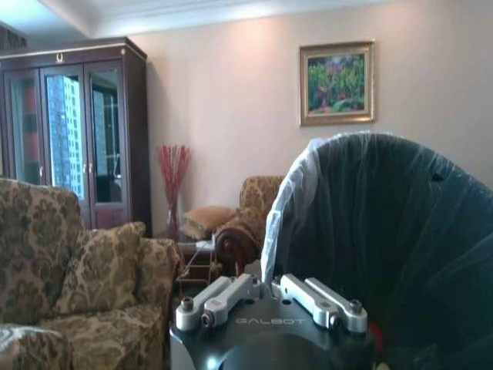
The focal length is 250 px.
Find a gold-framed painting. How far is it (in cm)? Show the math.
Pixel: (336, 71)
Edges: (300, 84), (374, 82)
Apparent size = sqrt((374 - 300)^2 + (84 - 82)^2) = 74 px
True size ≈ 76.7 cm
Distance from the camera = focal length * true size / apparent size = 250 * 76.7 / 74 = 259.1 cm
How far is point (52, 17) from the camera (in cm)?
262.1
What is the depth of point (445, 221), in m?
0.23
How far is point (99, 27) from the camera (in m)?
3.08
